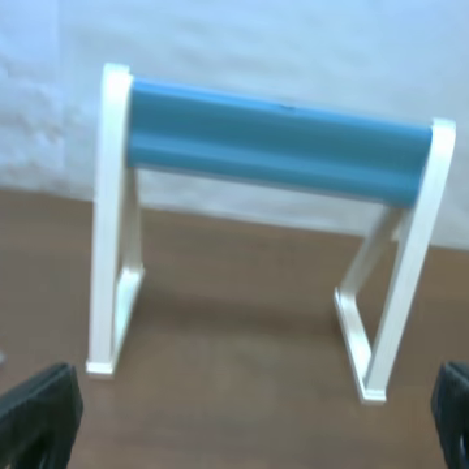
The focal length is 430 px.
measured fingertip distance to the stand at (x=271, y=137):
29 cm
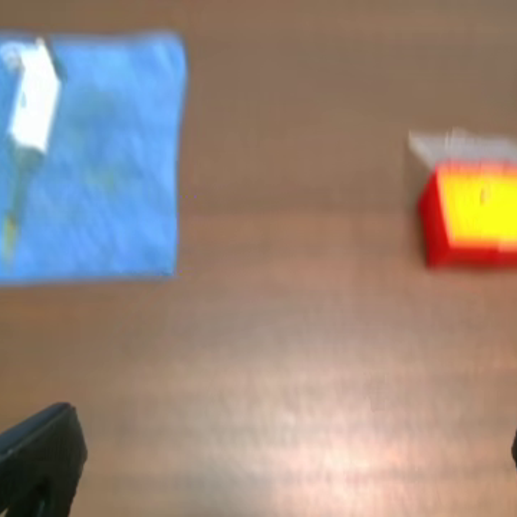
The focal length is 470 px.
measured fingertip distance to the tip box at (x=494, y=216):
39 cm
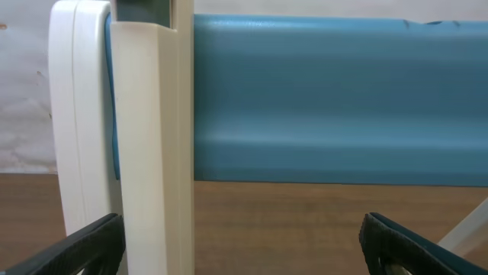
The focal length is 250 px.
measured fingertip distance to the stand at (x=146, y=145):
5 cm
